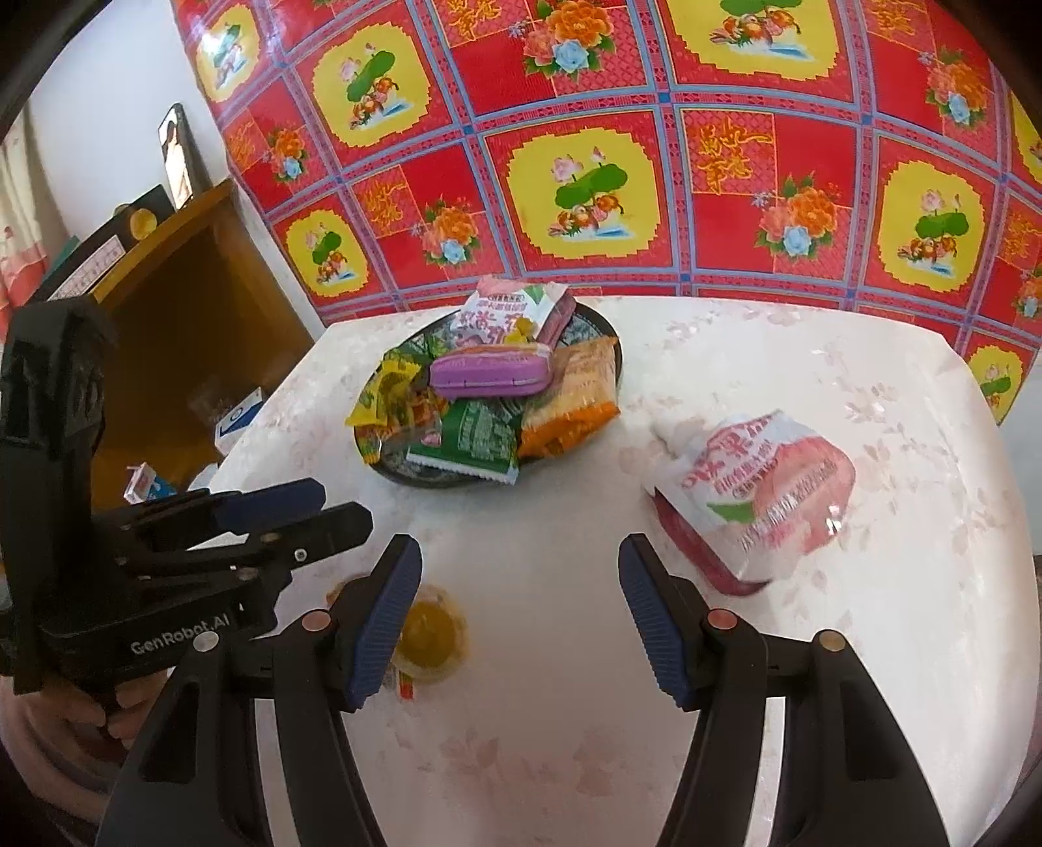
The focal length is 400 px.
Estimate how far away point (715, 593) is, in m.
0.141
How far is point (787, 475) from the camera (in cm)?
12.7
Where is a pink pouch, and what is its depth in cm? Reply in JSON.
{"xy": [486, 369], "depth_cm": 17.7}
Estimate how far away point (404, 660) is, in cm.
14.7
